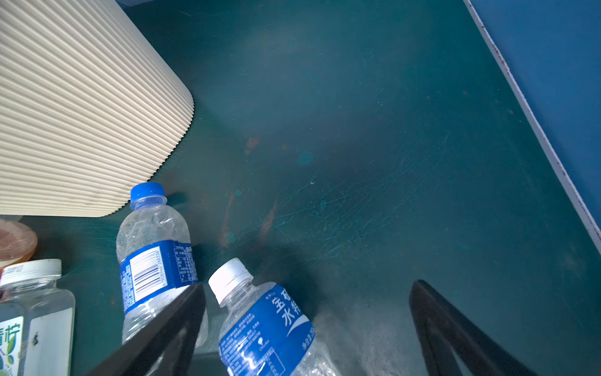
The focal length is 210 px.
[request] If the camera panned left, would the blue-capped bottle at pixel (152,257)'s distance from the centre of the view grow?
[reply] no
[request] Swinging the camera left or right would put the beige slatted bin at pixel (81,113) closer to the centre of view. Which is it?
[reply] left
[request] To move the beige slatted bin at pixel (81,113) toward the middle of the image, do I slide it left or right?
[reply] right
